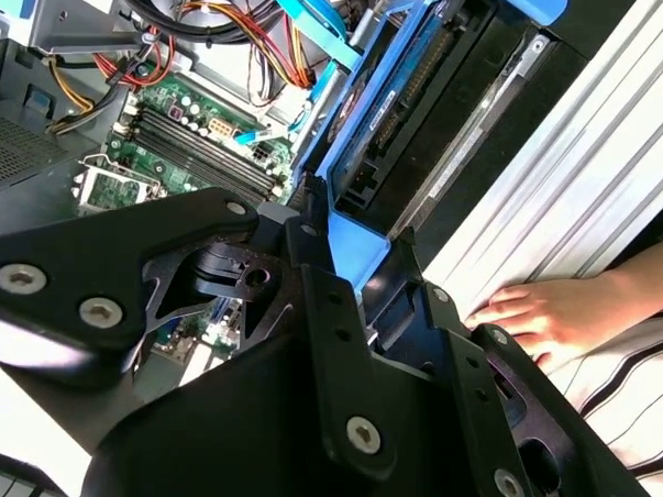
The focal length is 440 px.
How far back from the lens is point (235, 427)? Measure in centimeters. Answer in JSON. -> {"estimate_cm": 6.3}
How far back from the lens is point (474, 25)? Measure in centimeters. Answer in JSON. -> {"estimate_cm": 12.7}
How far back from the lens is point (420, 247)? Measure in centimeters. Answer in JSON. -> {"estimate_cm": 25.4}
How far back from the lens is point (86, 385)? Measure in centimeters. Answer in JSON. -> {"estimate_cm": 6.3}
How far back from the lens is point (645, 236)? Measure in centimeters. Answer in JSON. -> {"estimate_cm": 47.0}
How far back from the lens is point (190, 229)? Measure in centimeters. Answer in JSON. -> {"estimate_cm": 9.3}
